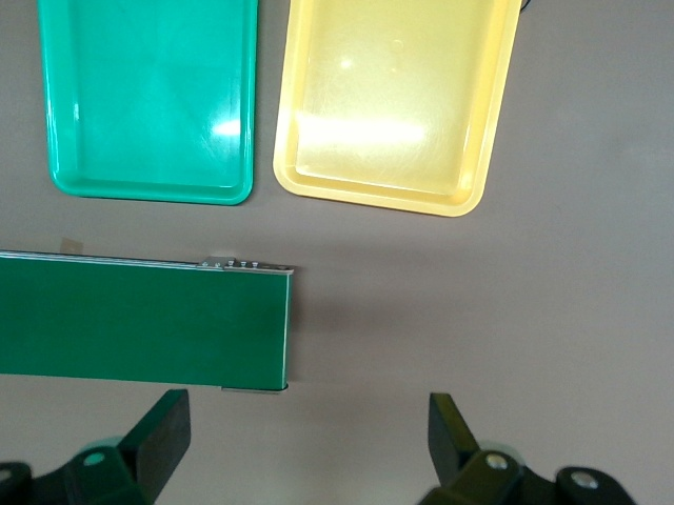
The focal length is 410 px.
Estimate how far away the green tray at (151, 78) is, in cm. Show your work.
Actual size ≈ 25.1 cm
Opposite edges: (45, 102), (253, 102)
Size in pixels = 253 - 45 = 208 px
Distance from the camera = focal length × actual size / size in pixels = 410 × 25.1 / 208 = 49.5 cm
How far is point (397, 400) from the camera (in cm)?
59.3
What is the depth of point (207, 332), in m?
0.497
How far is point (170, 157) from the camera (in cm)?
52.5
